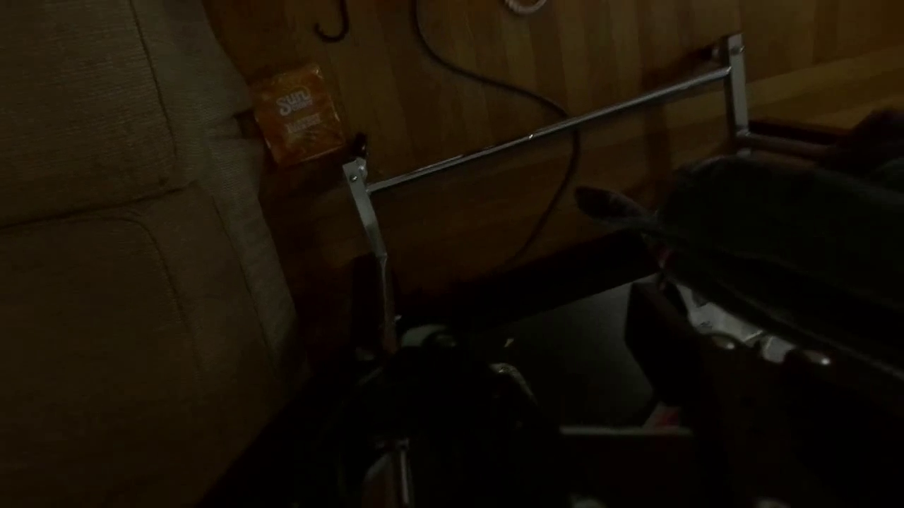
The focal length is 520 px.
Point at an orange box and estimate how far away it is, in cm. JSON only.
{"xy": [298, 116], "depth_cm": 93.5}
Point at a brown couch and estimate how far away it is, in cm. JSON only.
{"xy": [106, 247], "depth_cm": 50.7}
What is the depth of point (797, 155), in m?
0.838
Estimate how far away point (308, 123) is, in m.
0.941
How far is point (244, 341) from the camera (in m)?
0.656
